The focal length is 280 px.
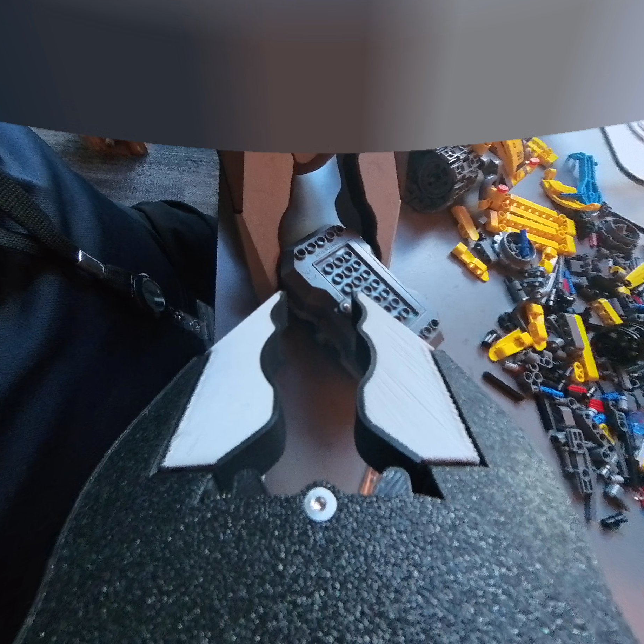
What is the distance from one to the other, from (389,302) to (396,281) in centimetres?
1.7

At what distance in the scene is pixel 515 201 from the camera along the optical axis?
0.276 meters

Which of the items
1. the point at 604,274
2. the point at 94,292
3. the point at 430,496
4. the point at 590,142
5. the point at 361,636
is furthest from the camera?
the point at 590,142

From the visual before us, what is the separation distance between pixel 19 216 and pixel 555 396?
324 millimetres

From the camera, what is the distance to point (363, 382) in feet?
0.279

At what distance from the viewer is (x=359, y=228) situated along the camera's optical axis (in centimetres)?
19.8

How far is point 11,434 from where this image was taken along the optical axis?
0.117 m

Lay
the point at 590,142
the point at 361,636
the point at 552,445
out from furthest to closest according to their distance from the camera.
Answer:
the point at 590,142 > the point at 552,445 > the point at 361,636

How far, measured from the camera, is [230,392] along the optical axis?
79 mm

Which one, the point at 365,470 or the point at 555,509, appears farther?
the point at 365,470

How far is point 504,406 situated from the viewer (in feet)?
0.646

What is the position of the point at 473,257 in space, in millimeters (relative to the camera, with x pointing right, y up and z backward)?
(129, 55, -241)

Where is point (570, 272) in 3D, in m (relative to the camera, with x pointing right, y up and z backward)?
(0.230, 0.046, -0.263)

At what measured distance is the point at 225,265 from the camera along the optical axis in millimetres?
194

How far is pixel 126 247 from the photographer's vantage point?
192mm

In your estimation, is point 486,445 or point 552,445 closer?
point 486,445

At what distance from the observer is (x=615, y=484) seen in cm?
18.5

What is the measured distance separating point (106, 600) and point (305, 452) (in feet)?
0.414

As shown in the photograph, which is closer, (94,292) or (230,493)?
(230,493)

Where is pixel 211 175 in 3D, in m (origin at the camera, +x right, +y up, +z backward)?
(-0.404, 0.537, -1.037)

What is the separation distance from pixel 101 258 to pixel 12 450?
0.103 meters

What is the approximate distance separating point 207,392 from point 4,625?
6.23 inches

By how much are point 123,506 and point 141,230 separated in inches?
9.15
